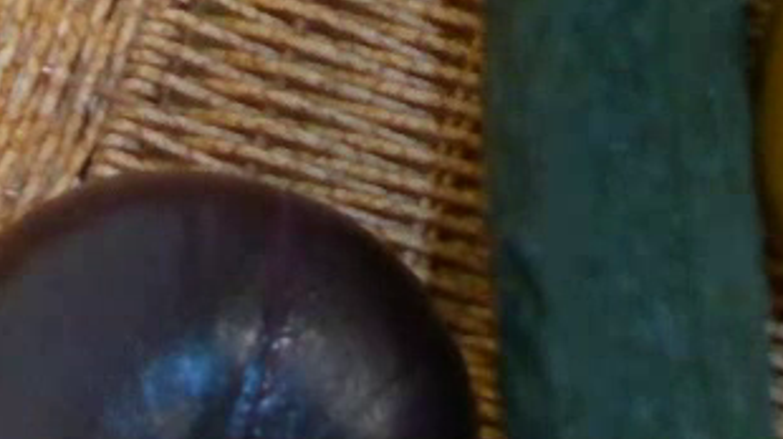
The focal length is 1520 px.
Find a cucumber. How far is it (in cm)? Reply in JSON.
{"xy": [620, 122], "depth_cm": 21.0}
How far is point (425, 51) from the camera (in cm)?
27.3
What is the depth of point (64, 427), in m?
0.196
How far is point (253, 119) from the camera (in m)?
0.274
